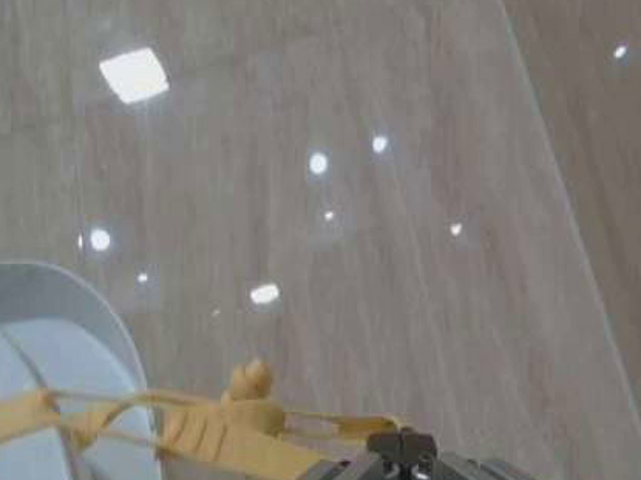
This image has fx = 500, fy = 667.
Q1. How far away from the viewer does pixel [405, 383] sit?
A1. approximately 0.458 m

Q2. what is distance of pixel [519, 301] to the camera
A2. approximately 0.457 m

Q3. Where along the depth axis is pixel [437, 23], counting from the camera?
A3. approximately 0.566 m

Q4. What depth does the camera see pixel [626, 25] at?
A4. approximately 0.342 m

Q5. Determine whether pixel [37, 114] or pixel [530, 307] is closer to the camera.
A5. pixel [530, 307]

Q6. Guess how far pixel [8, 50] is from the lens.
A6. approximately 0.654 m

